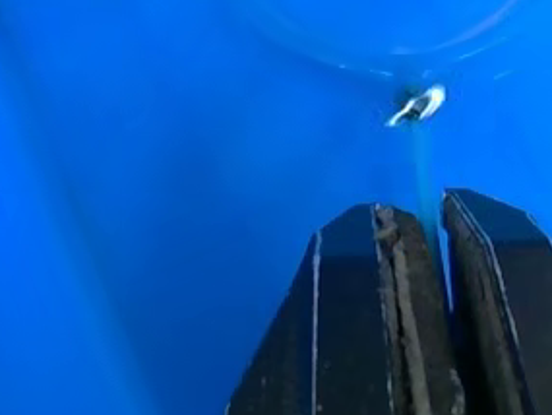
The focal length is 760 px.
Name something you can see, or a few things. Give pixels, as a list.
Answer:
- net (390, 66)

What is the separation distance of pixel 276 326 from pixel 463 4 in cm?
11.3

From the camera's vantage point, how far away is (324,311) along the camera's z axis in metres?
0.070

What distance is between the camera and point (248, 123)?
15.9 centimetres

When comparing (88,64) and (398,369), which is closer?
(398,369)

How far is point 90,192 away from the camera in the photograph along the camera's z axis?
15.4 cm

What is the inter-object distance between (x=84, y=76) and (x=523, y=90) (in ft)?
0.303

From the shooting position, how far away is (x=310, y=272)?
0.076 m

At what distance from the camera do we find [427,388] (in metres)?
0.065

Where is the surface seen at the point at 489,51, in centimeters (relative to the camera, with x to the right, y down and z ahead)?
(4.5, -3.3, 15.6)

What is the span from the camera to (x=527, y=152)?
14.7cm

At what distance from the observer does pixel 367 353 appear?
2.56 inches

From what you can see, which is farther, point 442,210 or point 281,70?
point 281,70

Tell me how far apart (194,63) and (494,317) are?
4.38 inches

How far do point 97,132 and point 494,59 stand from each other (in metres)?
0.084

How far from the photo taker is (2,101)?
0.159 metres

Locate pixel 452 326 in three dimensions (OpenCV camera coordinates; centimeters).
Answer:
(1.7, 1.1, 7.3)
